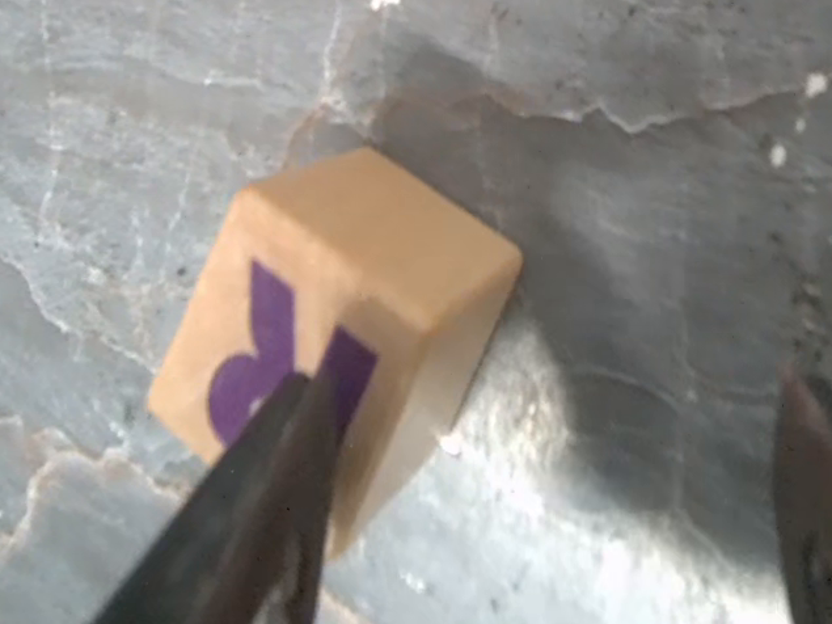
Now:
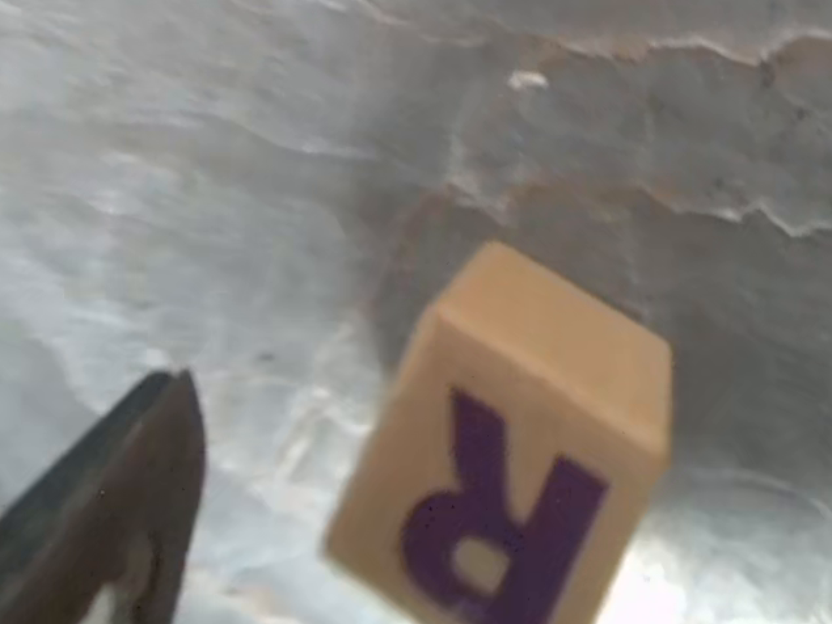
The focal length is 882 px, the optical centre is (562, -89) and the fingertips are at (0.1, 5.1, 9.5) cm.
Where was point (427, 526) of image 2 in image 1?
[229, 386]
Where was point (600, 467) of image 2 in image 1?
[371, 337]
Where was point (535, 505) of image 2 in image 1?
[318, 370]
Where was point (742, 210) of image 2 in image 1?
[582, 110]
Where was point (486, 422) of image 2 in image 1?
[279, 293]
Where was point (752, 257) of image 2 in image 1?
[594, 156]
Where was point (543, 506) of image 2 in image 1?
[324, 371]
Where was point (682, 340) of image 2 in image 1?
[532, 241]
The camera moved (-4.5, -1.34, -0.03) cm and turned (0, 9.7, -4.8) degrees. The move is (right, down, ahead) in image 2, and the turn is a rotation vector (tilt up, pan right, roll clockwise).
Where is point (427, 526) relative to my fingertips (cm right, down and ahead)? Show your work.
Match in image 1: (229, 386)
Lens distortion: small
Corrected for the turn = (229, 386) rotated by (0, -9.7, 4.8) degrees = (1, 389)
Shift in x = 1 − 427 = -426 px
Pixels from centre = 1 − 562 = -561 px
Depth = (focal length × move right − pixels from centre × move ahead) ÷ shift = (882 × (-4.5) − (-561) × (-0.03)) ÷ (-426) = (-3969 − 16.83) ÷ (-426) = -3985.83 ÷ (-426) = 9.4 cm
Right of the camera ≈ -1.4 cm
Down from the camera ≈ 6.1 cm
From the fingertips = (right, down, depth) − fingertips = (-1.4, 6.1, 9.4) − (0.1, 5.1, 9.5) = (-1.5, 1.0, -0.1) cm
If I closed now, would that point be between the fingertips? yes
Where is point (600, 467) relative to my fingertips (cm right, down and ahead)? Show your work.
Match in image 1: (371, 337)
Lens distortion: small
Corrected for the turn = (371, 337) rotated by (0, -9.7, 4.8) degrees = (169, 336)
Shift in x = 169 − 600 = -431 px
Pixels from centre = 169 − 562 = -393 px
Depth = (focal length × move right − pixels from centre × move ahead) ÷ shift = (882 × (-4.5) − (-393) × (-0.03)) ÷ (-431) = (-3969 − 11.79) ÷ (-431) = -3980.79 ÷ (-431) = 9.2 cm
Right of the camera ≈ 0.4 cm
Down from the camera ≈ 5.4 cm
From the fingertips = (right, down, depth) − fingertips = (0.4, 5.4, 9.2) − (0.1, 5.1, 9.5) = (0.3, 0.3, -0.3) cm
If I closed now, would that point be between the fingertips? yes
